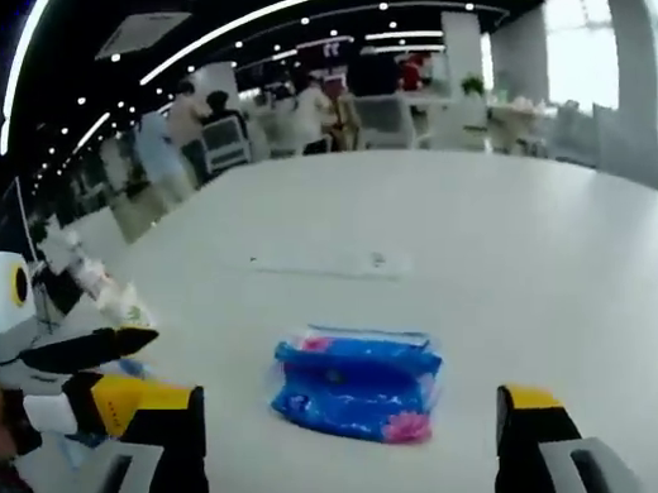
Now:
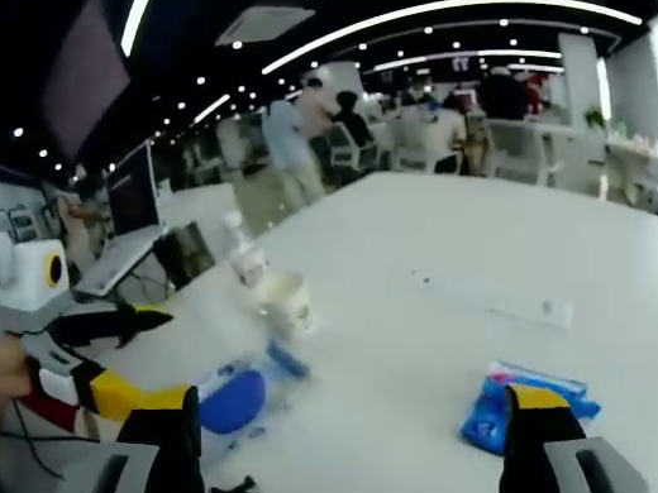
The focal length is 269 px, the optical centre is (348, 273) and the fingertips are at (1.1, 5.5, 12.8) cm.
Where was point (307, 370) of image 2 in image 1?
[141, 367]
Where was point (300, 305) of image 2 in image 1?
[128, 306]
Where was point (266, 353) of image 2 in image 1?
[115, 360]
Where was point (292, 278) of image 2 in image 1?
[123, 283]
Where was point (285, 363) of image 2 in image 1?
[125, 365]
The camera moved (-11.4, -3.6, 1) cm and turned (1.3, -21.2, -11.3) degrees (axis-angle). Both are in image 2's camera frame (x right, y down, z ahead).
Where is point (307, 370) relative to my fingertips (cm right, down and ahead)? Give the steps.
Match in image 1: (141, 367)
Lens distortion: too large to triangulate
Depth ≈ 29.2 cm
Right of the camera ≈ -4.6 cm
Down from the camera ≈ 11.2 cm
From the fingertips = (right, down, depth) - fingertips = (-4.6, 11.2, 29.2) - (1.1, 5.5, 12.8) = (-5.7, 5.7, 16.4) cm
Between the fingers? no
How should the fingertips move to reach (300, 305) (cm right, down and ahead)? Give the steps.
Match in image 1: (128, 306)
Lens distortion: too large to triangulate
Depth ≈ 34.0 cm
Right of the camera = (x - centre x) × depth / focal length = (300 - 348) × 34.0 / 269 = -6.1 cm
Down from the camera = (y - centre y) × depth / focal length = (305 - 273) × 34.0 / 269 = 4.0 cm
From the fingertips = (right, down, depth) - fingertips = (-6.1, 4.0, 34.0) - (1.1, 5.5, 12.8) = (-7.2, -1.5, 21.2) cm
Between the fingers? no
